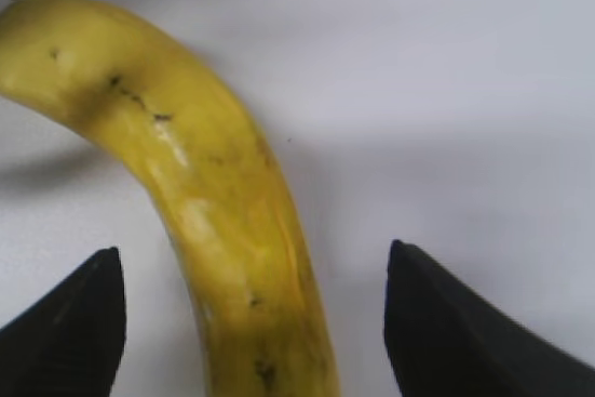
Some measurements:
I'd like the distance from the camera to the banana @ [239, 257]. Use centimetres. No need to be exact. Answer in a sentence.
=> In camera coordinates, the banana has a depth of 13 cm.
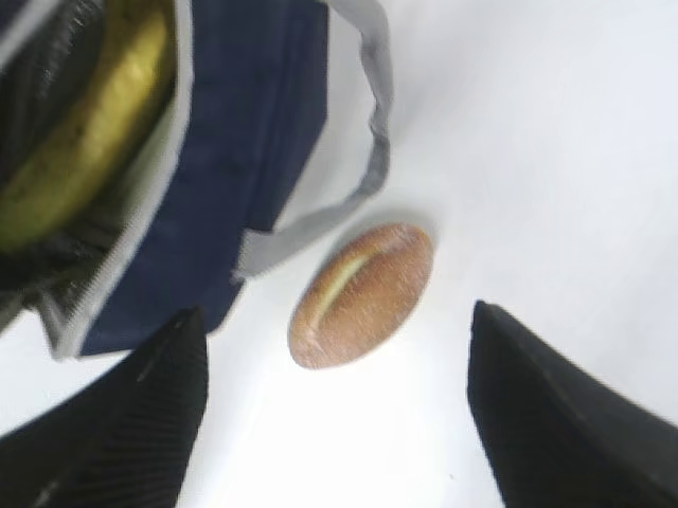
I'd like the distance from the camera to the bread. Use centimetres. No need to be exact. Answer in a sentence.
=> In camera coordinates, the bread has a depth of 31 cm.
